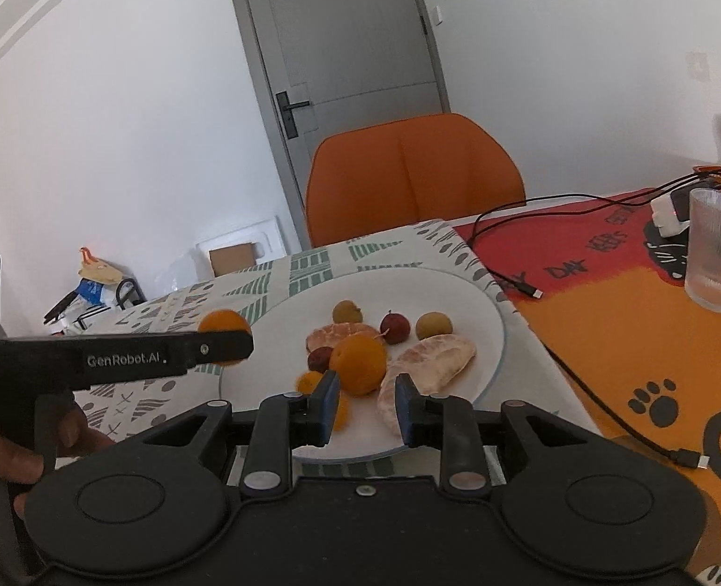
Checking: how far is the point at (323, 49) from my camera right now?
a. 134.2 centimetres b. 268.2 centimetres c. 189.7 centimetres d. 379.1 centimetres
a.

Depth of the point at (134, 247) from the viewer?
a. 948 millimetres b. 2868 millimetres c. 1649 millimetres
c.

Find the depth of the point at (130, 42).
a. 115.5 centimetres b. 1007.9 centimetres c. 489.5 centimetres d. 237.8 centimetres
a.

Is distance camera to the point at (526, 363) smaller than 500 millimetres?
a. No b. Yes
b.

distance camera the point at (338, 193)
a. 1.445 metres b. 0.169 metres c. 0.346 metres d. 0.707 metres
d.

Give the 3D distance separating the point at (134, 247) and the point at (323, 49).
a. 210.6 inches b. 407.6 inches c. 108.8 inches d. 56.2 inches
d.

